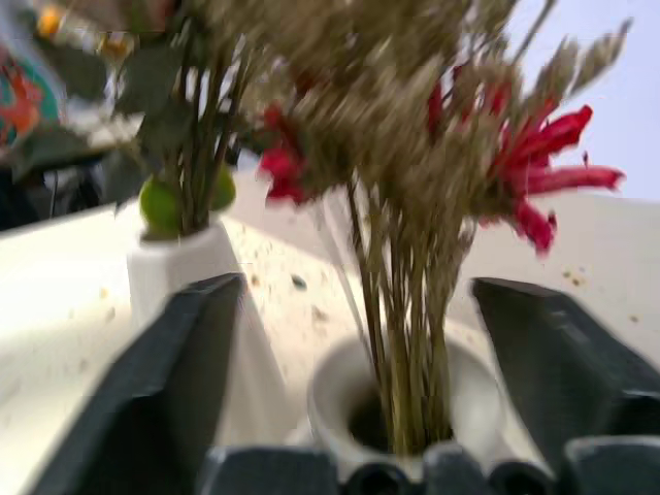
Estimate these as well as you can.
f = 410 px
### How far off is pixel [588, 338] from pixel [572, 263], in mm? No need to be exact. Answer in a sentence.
It's about 387 mm.

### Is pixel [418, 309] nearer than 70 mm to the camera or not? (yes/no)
No

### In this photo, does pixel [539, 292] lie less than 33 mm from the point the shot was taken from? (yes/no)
No

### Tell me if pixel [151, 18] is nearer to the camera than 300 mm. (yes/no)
Yes

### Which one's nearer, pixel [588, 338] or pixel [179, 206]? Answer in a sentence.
Pixel [588, 338] is the nearer one.

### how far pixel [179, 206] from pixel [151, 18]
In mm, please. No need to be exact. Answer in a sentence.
It comes to 72 mm.

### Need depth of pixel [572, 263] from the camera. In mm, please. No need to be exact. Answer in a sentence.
The camera is 399 mm from pixel [572, 263].

